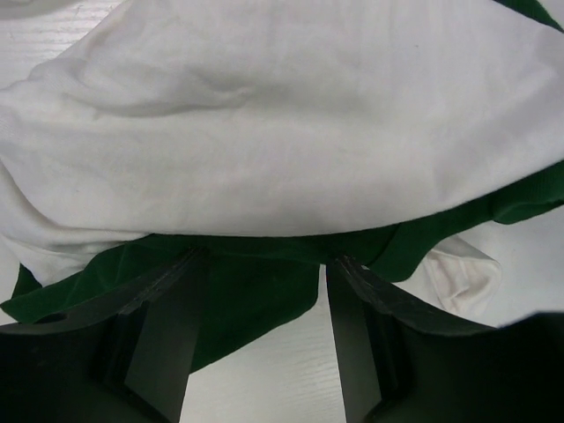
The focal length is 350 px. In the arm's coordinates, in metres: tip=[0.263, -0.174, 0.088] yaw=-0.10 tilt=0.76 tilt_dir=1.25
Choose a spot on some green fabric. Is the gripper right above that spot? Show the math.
Green fabric: pixel (263, 278)
Spot straight below the gripper: (264, 253)
Gap right in the picture ≈ 0.003 m
Gap up in the picture ≈ -0.020 m
Picture right, in the arm's axes = (cos(yaw), sin(yaw)) = (cos(-0.10), sin(-0.10)) = (0.995, -0.100)
Picture up, in the arm's axes = (-sin(yaw), cos(yaw)) = (0.100, 0.995)
Move = gap right × picture right + gap up × picture up = 0.003 × (0.995, -0.100) + (-0.020) × (0.100, 0.995) = (0.001, -0.020) m
Goal = tip + move = (0.263, -0.174) + (0.001, -0.020) = (0.264, -0.194) m
Distance to move = √(0.001² + (-0.020)²) = 0.02002 m
Lined up (within 0.02 m)? 0.02002 ≥ 0.02, so no
